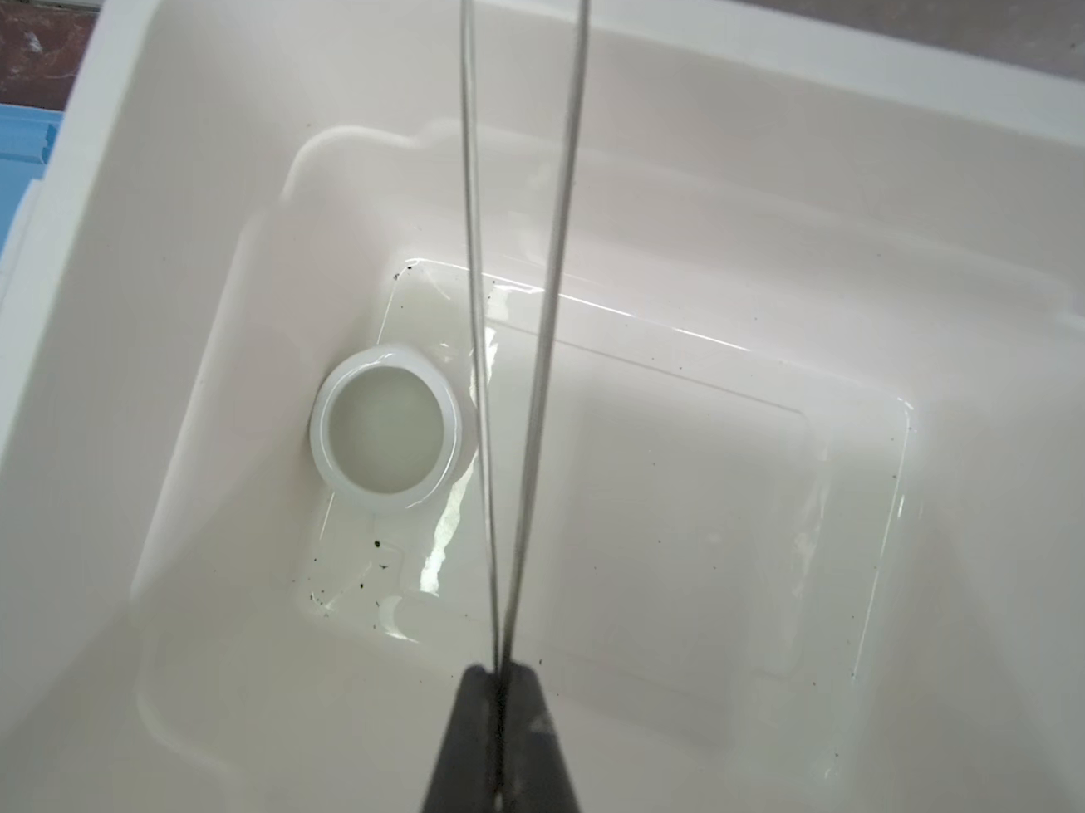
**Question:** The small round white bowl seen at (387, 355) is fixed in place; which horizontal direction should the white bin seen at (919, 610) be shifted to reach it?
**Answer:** left

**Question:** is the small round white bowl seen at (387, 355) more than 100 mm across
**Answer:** nope

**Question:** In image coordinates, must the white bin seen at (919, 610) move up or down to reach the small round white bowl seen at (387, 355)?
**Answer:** up

